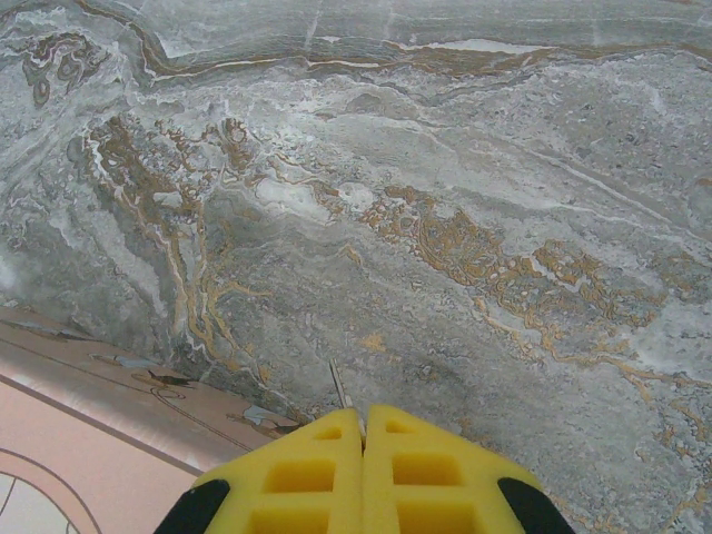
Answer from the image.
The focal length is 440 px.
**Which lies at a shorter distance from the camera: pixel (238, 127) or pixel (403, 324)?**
In the depth comparison of pixel (238, 127) and pixel (403, 324), the closer one is pixel (403, 324).

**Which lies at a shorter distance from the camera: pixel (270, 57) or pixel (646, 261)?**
In the depth comparison of pixel (270, 57) and pixel (646, 261), the closer one is pixel (646, 261).

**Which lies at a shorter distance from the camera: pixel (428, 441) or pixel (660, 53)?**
In the depth comparison of pixel (428, 441) and pixel (660, 53), the closer one is pixel (428, 441).

